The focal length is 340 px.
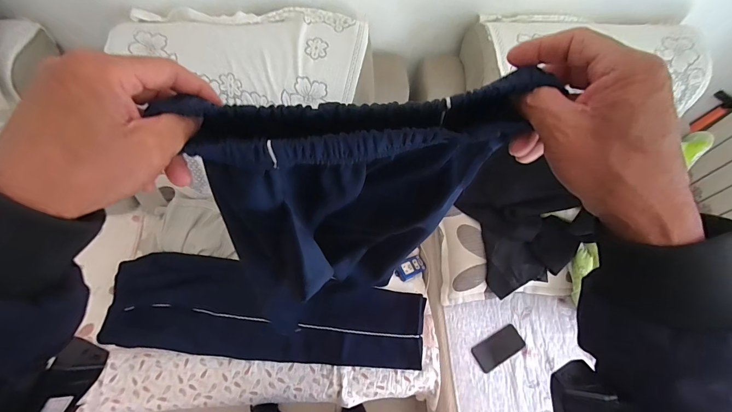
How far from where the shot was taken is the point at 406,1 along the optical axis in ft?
3.255

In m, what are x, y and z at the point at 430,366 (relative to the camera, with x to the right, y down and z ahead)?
(0.183, 0.457, 0.960)

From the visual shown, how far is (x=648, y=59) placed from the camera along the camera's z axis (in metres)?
0.184

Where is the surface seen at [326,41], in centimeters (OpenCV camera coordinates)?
(-10.1, -42.6, 87.1)

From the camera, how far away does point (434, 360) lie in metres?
0.970

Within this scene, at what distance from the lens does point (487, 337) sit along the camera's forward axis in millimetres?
1001

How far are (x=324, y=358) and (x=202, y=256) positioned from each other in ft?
1.550

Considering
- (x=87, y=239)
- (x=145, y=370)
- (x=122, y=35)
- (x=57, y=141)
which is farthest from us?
(x=145, y=370)

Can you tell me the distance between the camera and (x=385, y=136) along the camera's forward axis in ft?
0.769

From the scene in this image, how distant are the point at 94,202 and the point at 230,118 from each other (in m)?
0.090

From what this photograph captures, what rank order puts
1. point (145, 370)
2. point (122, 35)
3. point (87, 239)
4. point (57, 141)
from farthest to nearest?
point (145, 370)
point (122, 35)
point (87, 239)
point (57, 141)

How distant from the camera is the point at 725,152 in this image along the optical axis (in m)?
1.310

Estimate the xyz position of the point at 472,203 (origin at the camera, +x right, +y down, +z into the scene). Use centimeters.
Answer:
(32.4, -0.7, 101.8)

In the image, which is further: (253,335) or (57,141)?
(253,335)

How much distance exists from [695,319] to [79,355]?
0.379 meters

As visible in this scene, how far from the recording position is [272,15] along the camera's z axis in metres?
0.880

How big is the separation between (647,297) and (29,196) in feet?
1.094

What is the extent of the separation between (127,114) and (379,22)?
983 millimetres

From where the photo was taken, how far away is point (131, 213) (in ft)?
3.585

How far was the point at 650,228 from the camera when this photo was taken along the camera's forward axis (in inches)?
7.16

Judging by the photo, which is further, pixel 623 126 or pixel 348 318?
pixel 348 318

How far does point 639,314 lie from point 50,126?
0.332m

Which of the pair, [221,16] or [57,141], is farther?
[221,16]
